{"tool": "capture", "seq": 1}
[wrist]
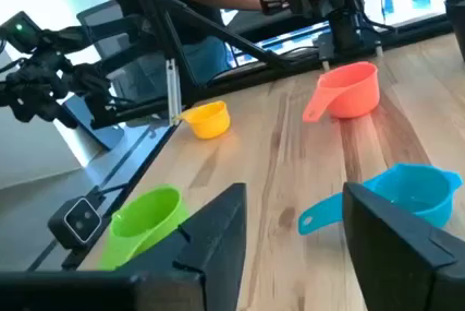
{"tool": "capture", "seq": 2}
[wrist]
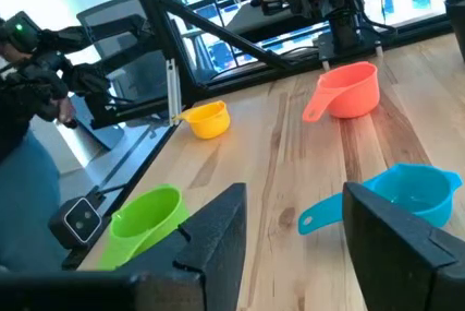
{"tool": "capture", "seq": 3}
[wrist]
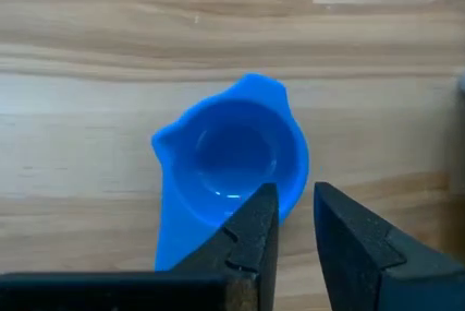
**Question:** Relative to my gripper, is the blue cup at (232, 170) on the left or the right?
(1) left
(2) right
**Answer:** (1)

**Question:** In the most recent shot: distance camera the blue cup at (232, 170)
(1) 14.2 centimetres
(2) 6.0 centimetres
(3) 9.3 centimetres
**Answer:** (1)

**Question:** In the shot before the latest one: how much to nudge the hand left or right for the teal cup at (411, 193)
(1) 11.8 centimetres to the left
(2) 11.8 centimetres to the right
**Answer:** (2)

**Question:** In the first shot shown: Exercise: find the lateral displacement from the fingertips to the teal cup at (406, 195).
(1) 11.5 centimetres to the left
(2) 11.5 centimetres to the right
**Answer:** (2)

